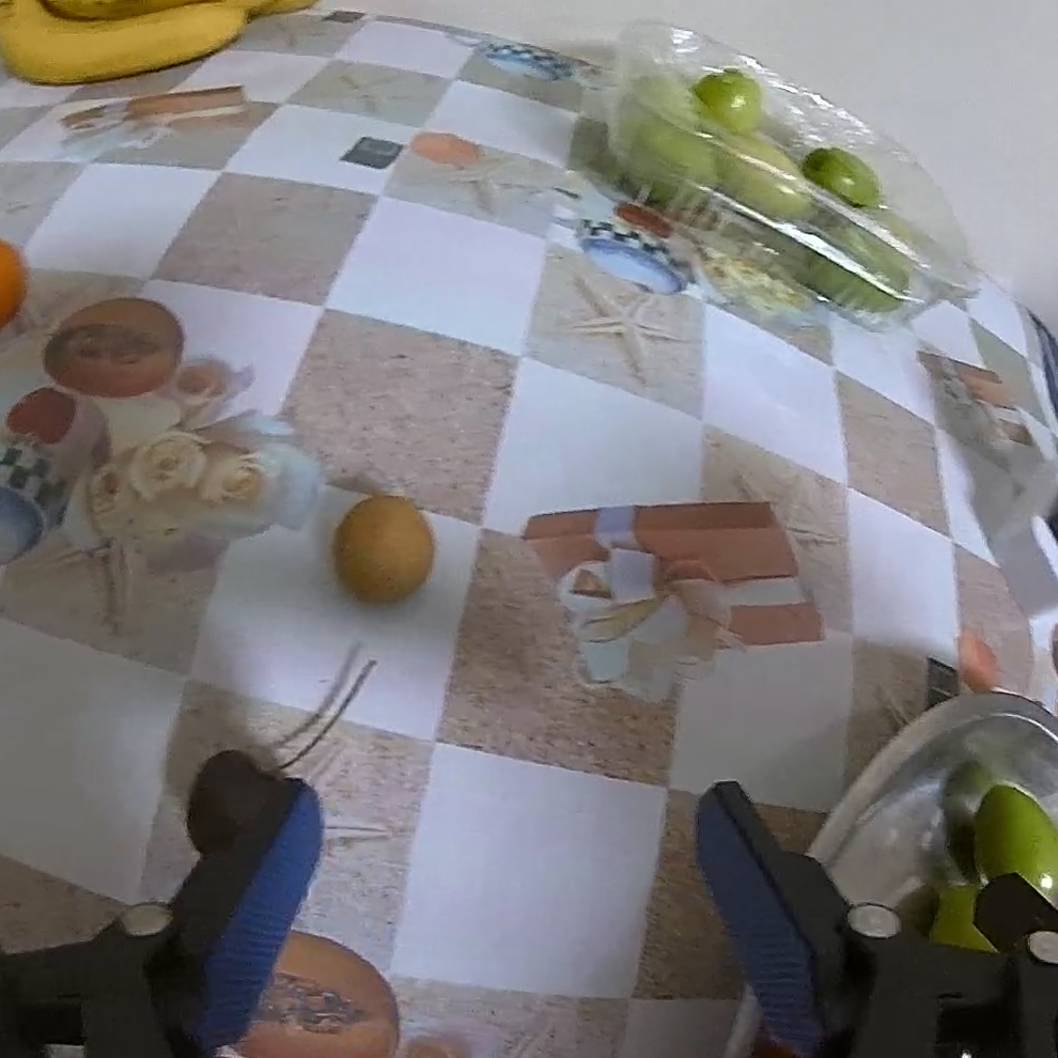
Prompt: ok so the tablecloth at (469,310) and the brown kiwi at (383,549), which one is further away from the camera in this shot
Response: The tablecloth is the more distant one.

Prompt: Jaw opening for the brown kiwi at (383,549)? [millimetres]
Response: It's about 26 millimetres across.

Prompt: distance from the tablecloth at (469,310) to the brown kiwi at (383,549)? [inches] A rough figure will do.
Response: It comes to 4 inches.

